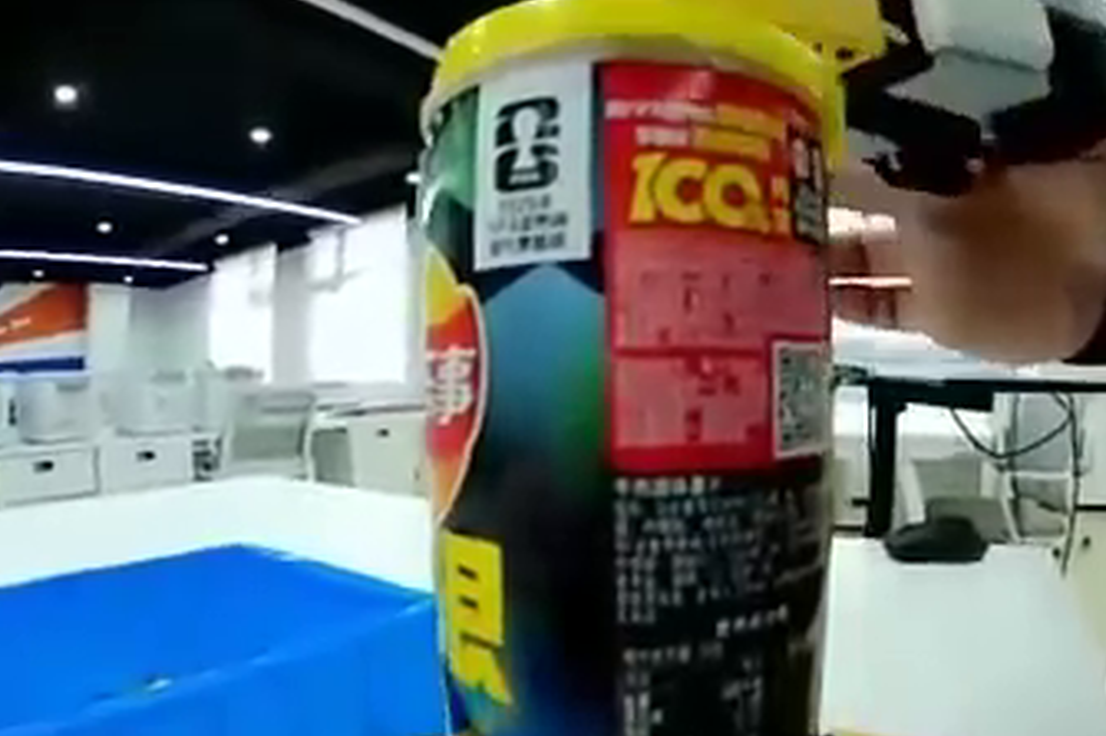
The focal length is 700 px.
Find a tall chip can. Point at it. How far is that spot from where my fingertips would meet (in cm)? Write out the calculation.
Where the fingertips would meet: at (621, 681), depth ≈ 12.4 cm
Tall chip can: at (628, 569), depth ≈ 7.9 cm
Forward = object depth - fingertip depth = 7.9 - 12.4 = -4.5 cm
Right of the fingertips ≈ 0.2 cm
Down from the fingertips ≈ -3.2 cm
Distance = √(forward² + right² + down²) = √((-4.5)² + 0.2² + (-3.2)²) = 5.5 cm
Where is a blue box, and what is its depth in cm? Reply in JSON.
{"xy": [133, 717], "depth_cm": 14.2}
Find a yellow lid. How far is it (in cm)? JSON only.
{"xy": [546, 24], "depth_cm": 7.8}
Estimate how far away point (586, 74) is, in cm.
7.9
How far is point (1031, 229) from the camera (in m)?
0.186
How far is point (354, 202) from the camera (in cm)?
545.5
